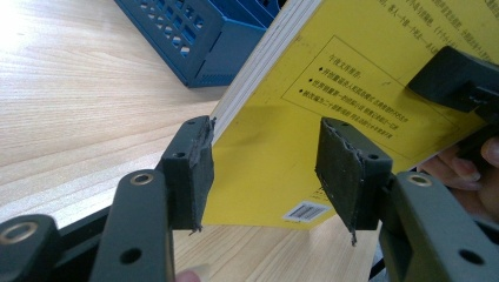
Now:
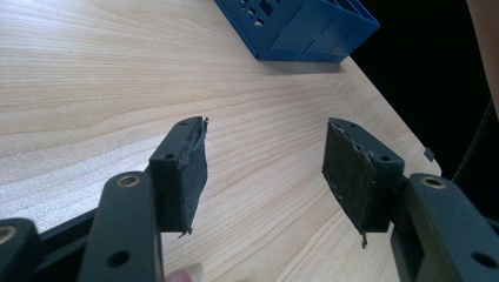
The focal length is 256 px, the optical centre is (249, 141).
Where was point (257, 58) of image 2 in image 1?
[186, 86]
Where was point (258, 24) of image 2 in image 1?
[184, 50]
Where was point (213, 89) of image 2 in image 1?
[129, 125]
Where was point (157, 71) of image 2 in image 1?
[54, 112]
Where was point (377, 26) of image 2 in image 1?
hidden
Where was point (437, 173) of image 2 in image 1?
hidden
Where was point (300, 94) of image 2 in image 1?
hidden
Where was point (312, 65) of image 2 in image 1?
hidden
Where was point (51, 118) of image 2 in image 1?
out of view
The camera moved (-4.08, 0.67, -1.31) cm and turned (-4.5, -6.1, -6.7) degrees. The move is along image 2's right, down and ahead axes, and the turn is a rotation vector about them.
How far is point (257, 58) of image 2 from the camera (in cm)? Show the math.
In image 1: (186, 86)
Lens distortion: small
With the camera's turn undone = (186, 86) rotated by (4.5, 6.1, 6.7) degrees = (221, 60)
Parallax in x = 221 − 257 = -36 px
Pixels from centre = 221 − 249 = -28 px
Depth = (focal length × move right − pixels from centre × move ahead) ÷ parallax = (256 × (-4.08) − (-28) × (-1.31)) ÷ (-36) = (-1044.48 − 36.68) ÷ (-36) = -1081.16 ÷ (-36) = 30.0 cm
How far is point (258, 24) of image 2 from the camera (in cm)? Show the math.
In image 1: (184, 50)
Lens distortion: small
With the camera's turn undone = (184, 50) rotated by (4.5, 6.1, 6.7) degrees = (223, 23)
Parallax in x = 223 − 258 = -35 px
Pixels from centre = 223 − 249 = -26 px
Depth = (focal length × move right − pixels from centre × move ahead) ÷ parallax = (256 × (-4.08) − (-26) × (-1.31)) ÷ (-35) = (-1044.48 − 34.06) ÷ (-35) = -1078.54 ÷ (-35) = 30.8 cm
